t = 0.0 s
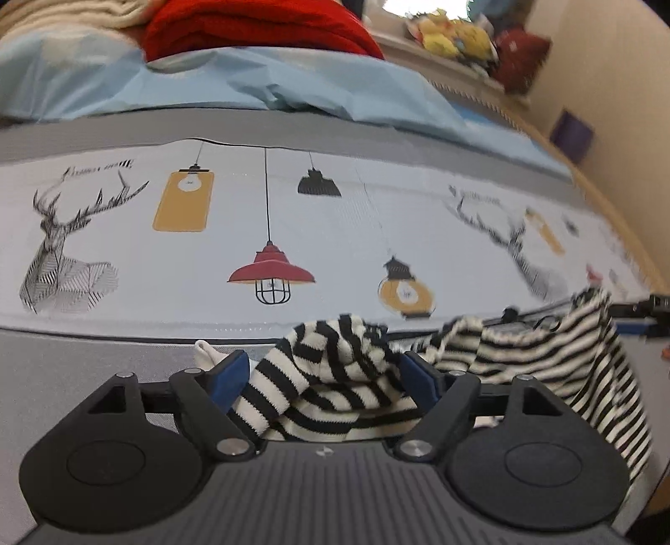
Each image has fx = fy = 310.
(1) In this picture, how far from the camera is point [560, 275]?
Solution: 42.2 centimetres
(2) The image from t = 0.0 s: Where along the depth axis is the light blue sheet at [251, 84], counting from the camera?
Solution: 52.2 centimetres
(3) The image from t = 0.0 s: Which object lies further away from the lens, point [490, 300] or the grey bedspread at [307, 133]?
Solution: the grey bedspread at [307, 133]
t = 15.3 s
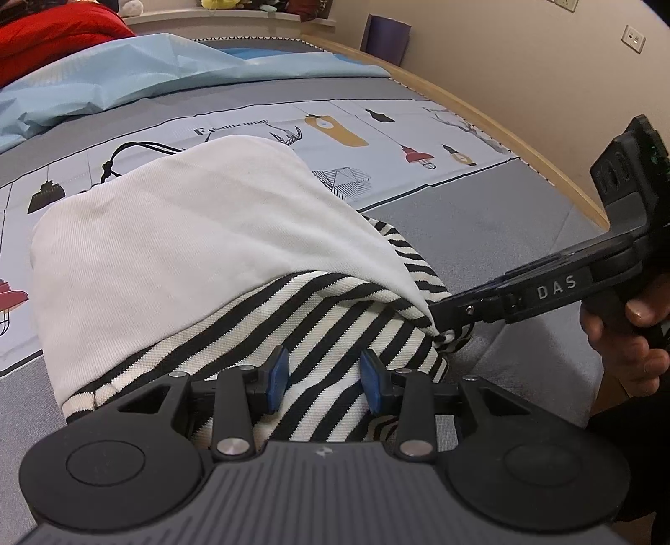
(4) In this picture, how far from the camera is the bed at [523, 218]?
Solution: 46.1 centimetres
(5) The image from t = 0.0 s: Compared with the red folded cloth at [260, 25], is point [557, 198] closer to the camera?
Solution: no
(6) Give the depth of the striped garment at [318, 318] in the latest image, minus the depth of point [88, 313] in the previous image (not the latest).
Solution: -5.4 centimetres
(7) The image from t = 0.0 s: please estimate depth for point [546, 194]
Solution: 64.3 centimetres
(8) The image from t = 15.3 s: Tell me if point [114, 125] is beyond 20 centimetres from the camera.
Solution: yes
